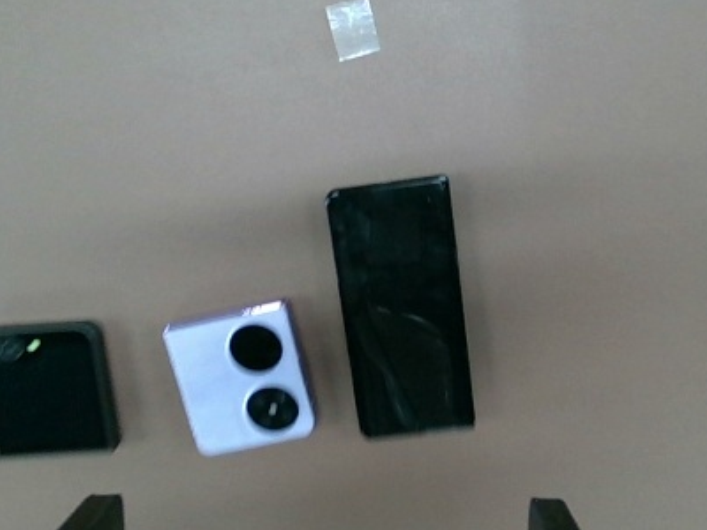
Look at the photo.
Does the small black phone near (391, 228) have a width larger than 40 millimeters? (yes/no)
Yes
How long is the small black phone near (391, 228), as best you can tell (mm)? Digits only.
154
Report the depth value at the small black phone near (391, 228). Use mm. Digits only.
394
